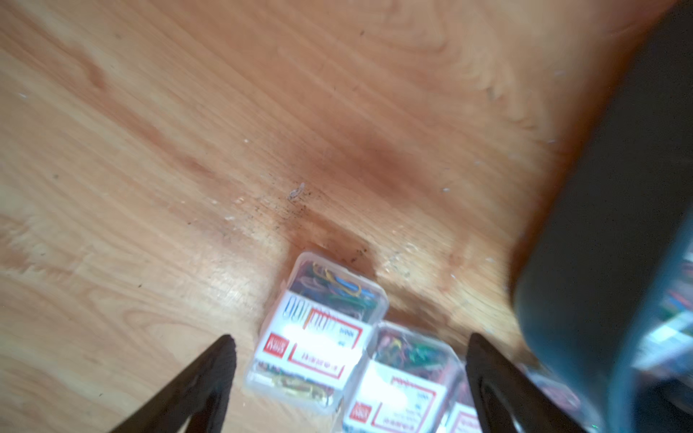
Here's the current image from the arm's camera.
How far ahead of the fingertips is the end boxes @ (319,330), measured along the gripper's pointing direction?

0.018 metres or so.

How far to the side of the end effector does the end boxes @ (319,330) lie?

Looks like 0.015 metres left.

